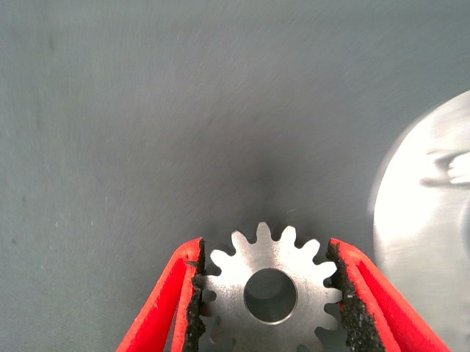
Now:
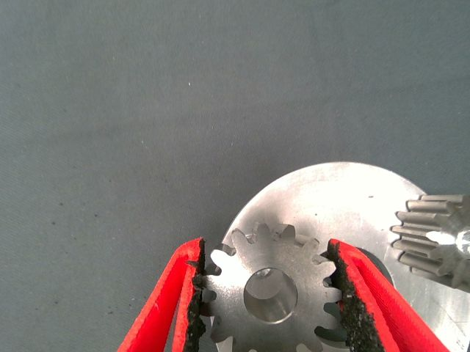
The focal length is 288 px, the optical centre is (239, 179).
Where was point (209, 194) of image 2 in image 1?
[387, 111]
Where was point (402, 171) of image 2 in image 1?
out of view
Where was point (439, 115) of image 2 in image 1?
out of view
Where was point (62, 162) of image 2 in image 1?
[234, 57]
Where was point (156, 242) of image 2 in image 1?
[329, 157]
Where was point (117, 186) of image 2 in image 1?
[292, 91]
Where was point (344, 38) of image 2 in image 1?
out of view
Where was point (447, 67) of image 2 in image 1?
out of view
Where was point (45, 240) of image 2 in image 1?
[211, 142]
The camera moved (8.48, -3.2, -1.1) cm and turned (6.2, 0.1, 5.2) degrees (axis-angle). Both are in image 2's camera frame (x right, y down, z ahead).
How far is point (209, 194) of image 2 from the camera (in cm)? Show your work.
Same point in image 1: (387, 111)
Lens distortion: small
Corrected for the turn = (387, 111) rotated by (-6.2, -0.1, -5.2) degrees = (378, 131)
Parallax in x = 378 - 209 = 169 px
Pixels from centre = 378 - 239 = 139 px
Depth = (focal length * move right - pixels from centre * move ahead) / parallax = (288 * 8.48 - 139 * (-1.1)) / 169 = (2442.24 - (-152.9)) / 169 = 2595.14 / 169 = 15.4 cm
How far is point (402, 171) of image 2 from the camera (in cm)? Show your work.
Same point in image 1: out of view, so can't triangulate
Depth: about 16.3 cm
